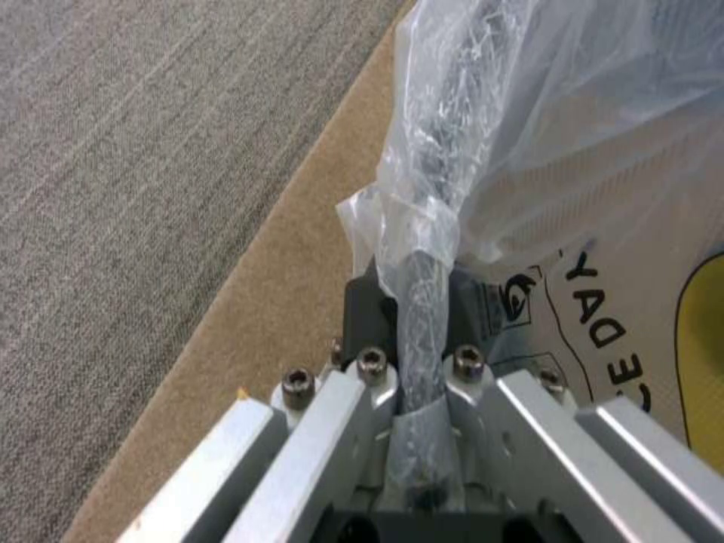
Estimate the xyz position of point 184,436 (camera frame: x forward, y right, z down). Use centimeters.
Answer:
(35.8, -17.5, 11.9)

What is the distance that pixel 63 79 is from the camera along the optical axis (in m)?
0.529

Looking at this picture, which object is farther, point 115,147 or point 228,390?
point 115,147

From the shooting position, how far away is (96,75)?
1.756ft

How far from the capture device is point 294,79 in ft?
1.807

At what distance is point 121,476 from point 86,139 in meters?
0.348

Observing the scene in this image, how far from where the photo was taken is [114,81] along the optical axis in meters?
0.534

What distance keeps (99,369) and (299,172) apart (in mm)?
279

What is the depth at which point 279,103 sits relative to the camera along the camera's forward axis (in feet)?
1.749

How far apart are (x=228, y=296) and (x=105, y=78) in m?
0.345

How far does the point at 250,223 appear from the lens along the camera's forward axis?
18.01 inches

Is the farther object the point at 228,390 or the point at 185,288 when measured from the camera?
the point at 185,288

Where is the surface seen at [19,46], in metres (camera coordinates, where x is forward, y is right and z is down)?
(0.545, -0.512, -0.254)

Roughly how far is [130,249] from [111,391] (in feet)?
0.423

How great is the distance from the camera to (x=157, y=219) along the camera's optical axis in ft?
1.482

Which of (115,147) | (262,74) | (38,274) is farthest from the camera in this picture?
(262,74)

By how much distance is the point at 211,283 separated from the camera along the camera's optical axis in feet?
1.396

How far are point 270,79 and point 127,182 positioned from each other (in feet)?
0.737

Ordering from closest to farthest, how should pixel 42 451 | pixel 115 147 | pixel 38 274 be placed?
pixel 42 451 < pixel 38 274 < pixel 115 147

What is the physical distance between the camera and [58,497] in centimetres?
34.0

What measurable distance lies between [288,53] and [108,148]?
0.274 metres

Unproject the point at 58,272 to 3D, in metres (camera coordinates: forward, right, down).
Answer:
(0.420, -0.352, -0.001)

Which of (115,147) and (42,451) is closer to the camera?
(42,451)
